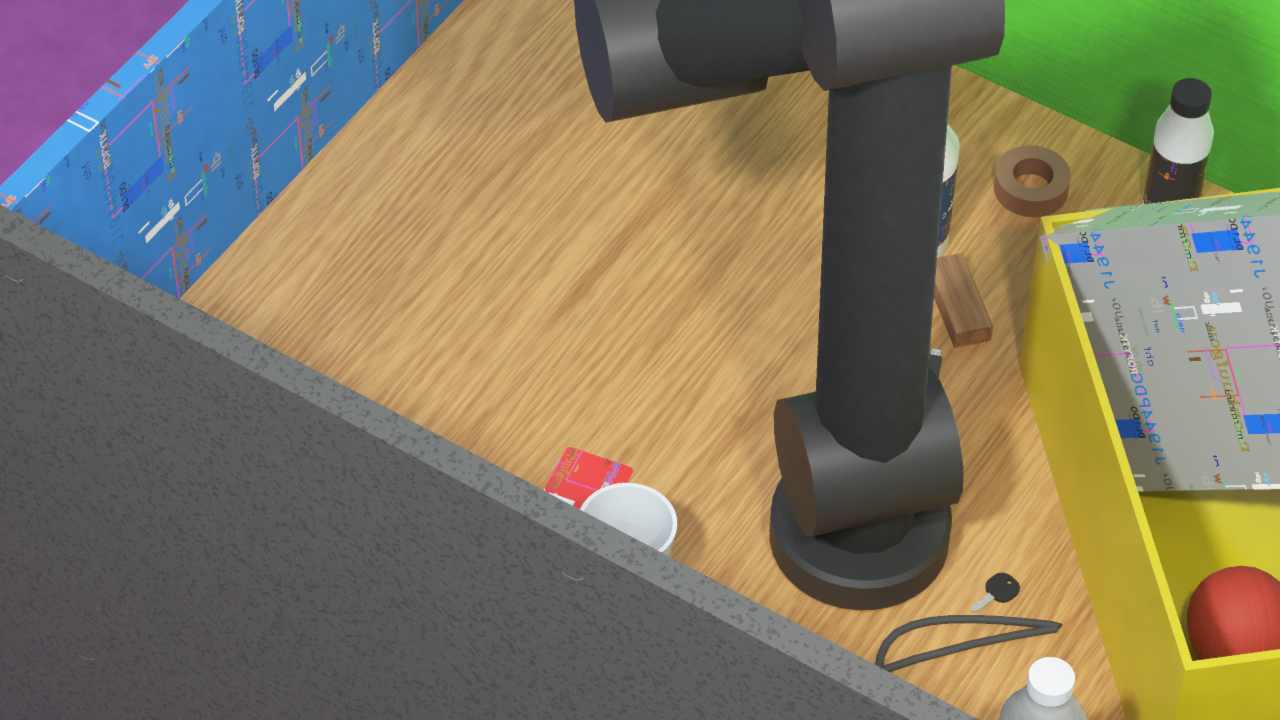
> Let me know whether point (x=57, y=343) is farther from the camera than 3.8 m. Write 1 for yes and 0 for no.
0
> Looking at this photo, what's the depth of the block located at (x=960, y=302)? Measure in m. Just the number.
2.76
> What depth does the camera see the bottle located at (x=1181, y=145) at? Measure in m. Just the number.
2.75
